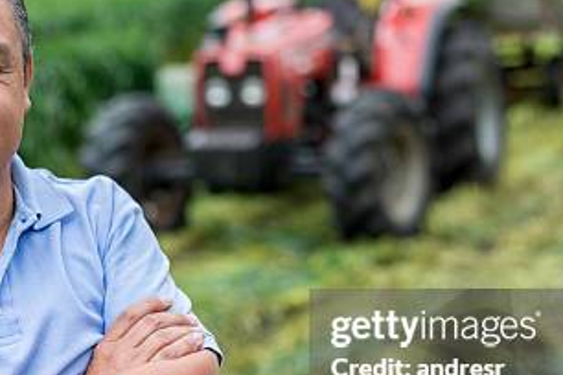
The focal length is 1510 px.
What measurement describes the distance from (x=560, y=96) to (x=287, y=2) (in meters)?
3.86

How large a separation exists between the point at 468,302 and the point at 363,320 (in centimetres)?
51

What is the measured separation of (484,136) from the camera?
375 inches

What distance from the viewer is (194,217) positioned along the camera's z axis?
8633 millimetres

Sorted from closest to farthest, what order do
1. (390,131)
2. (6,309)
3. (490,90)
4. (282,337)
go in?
(6,309) < (282,337) < (390,131) < (490,90)

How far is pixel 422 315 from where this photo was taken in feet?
21.0

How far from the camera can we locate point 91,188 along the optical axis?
1949 millimetres

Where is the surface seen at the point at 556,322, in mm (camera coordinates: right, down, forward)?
(1110, 547, 6168)

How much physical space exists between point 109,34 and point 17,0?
8.90m

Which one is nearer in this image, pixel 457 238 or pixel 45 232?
pixel 45 232

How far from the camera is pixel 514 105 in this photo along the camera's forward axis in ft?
39.3

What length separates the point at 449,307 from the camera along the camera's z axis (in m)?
6.45

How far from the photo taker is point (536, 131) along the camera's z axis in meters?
11.2

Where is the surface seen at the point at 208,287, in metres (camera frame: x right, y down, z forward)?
(-0.33, 0.46, 6.94)

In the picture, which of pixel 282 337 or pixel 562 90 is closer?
pixel 282 337

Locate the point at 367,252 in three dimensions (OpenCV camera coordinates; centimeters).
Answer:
(42, 32, 748)

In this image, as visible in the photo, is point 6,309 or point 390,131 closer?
point 6,309

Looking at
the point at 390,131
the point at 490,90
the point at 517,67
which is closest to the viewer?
the point at 390,131

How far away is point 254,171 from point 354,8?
1.59 m

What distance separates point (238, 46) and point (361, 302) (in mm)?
1820

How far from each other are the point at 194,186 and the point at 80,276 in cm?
730

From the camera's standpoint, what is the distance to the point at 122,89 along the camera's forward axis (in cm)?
991

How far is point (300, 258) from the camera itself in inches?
298
